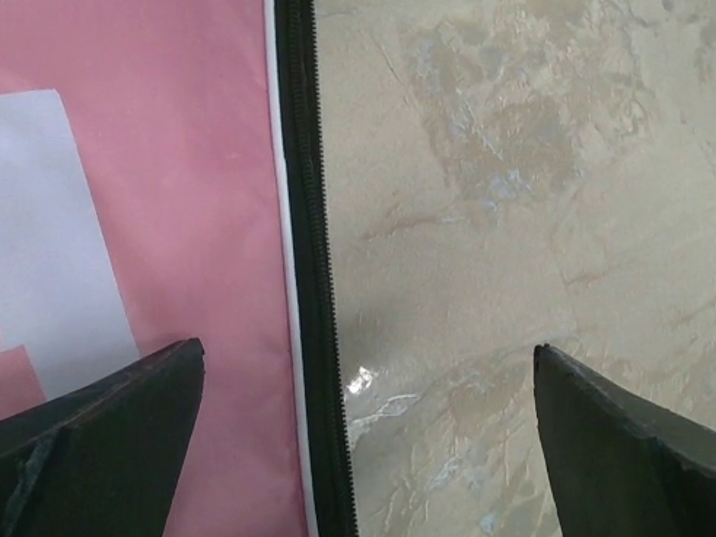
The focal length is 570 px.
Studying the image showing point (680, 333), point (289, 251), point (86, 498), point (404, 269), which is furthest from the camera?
point (680, 333)

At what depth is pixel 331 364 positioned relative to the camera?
0.591 ft

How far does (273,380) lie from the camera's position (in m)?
0.17

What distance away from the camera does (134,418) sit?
0.374 ft

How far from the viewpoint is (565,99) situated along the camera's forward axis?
24.7 cm

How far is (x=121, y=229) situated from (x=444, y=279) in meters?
0.11

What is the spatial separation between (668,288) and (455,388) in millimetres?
133

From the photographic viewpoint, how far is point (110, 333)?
0.486ft

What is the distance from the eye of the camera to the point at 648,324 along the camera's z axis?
25.4 centimetres

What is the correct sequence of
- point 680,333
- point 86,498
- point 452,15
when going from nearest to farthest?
point 86,498 < point 452,15 < point 680,333

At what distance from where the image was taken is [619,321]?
0.808 ft

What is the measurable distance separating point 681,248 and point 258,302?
21.8cm

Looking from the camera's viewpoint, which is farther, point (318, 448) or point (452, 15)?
point (452, 15)

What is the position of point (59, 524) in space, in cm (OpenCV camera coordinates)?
(-4.6, 3.9, 8.9)

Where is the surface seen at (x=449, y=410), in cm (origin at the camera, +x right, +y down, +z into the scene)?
(3.3, 5.1, 20.2)

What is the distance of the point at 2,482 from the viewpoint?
7.7 centimetres

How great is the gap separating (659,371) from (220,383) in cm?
20.2

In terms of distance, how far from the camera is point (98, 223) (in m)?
0.15

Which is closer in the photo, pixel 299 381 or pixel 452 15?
pixel 299 381

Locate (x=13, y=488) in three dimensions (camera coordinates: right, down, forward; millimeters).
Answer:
(-46, 30, 79)

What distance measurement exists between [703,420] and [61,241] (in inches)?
11.07

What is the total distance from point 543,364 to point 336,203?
8.9cm

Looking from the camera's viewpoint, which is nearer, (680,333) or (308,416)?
(308,416)
